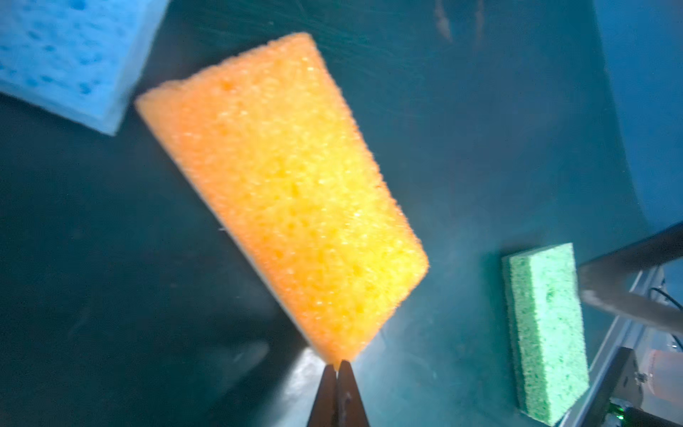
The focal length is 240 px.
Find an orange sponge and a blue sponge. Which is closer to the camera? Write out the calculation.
Orange sponge: pixel (254, 126), depth ≈ 9.0 cm
Blue sponge: pixel (74, 46), depth ≈ 6.8 cm
Compare the depths: 6.8 < 9.0
Closer: blue sponge
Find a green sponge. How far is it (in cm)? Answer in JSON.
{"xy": [539, 273], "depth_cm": 17.2}
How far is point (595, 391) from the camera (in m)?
0.250
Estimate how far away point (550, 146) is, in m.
0.228
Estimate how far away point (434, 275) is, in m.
0.150
